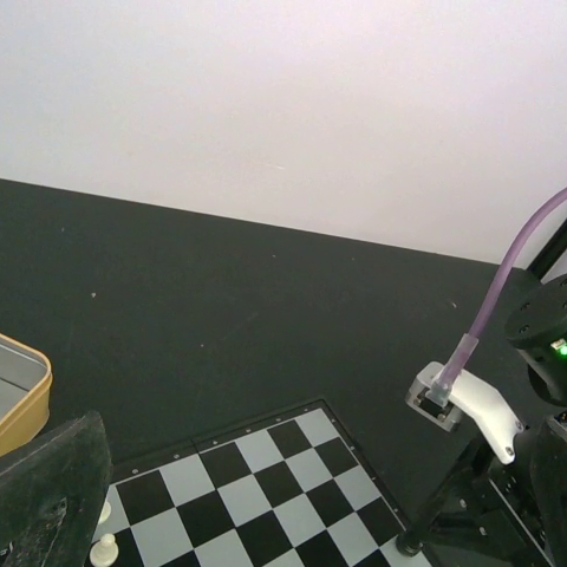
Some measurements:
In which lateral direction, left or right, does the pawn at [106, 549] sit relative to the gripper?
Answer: The pawn at [106, 549]? left.
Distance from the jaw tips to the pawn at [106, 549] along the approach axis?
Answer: Around 108 mm to go.
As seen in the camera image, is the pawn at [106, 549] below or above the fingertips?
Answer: The pawn at [106, 549] appears below the fingertips in the camera image.
